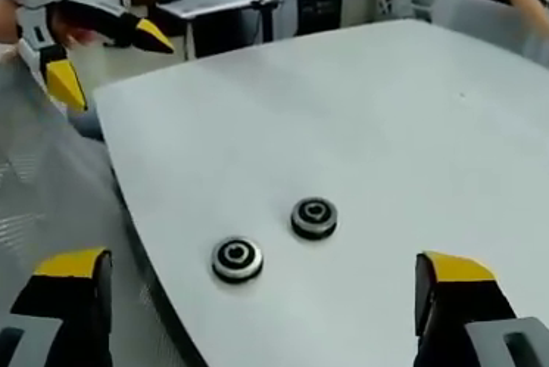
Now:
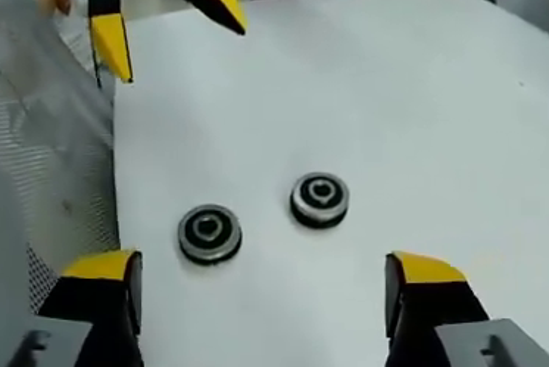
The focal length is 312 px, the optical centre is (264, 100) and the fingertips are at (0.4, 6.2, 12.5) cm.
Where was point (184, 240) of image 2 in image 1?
[218, 265]
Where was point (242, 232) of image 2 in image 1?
[262, 253]
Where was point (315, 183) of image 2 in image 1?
[309, 206]
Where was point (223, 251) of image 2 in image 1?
[251, 270]
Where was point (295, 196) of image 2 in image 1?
[295, 218]
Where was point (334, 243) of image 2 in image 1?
[334, 251]
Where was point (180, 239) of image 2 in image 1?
[213, 264]
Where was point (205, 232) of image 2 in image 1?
[235, 257]
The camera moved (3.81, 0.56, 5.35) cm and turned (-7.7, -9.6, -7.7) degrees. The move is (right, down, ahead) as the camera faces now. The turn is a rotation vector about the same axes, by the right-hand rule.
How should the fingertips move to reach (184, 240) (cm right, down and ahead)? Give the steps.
Same point in image 1: (218, 265)
Lens distortion: large, but it mostly cancels out here
Corrected for the turn = (218, 265) rotated by (7.7, 9.6, 7.7) degrees = (254, 209)
Parallax in x = 254 − 184 = 70 px
Pixels from centre = 254 − 264 = -10 px
Depth = (focal length × move right − pixels from centre × move ahead) ÷ parallax = (312 × 3.81 − (-10) × 5.35) ÷ 70 = (1188.72 − (-53.5)) ÷ 70 = 1242.22 ÷ 70 = 17.7 cm
Right of the camera ≈ -5.0 cm
Down from the camera ≈ 8.8 cm
Offset = (right, down, depth) − fingertips = (-5.0, 8.8, 17.7) − (0.4, 6.2, 12.5) = (-5.4, 2.6, 5.2) cm
Between the fingers? no
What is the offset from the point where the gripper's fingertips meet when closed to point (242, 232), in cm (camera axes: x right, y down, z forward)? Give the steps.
Same point in image 1: (262, 253)
Lens distortion: large, but it mostly cancels out here
Corrected for the turn = (262, 253) rotated by (7.7, 9.6, 7.7) degrees = (296, 207)
Parallax in x = 296 − 242 = 54 px
Pixels from centre = 296 − 264 = 32 px
Depth = (focal length × move right − pixels from centre × move ahead) ÷ parallax = (312 × 3.81 − 32 × 5.35) ÷ 54 = (1188.72 − 171.2) ÷ 54 = 1017.52 ÷ 54 = 18.8 cm
Right of the camera ≈ -1.5 cm
Down from the camera ≈ 8.5 cm
Offset = (right, down, depth) − fingertips = (-1.5, 8.5, 18.8) − (0.4, 6.2, 12.5) = (-1.9, 2.3, 6.3) cm
Between the fingers? no
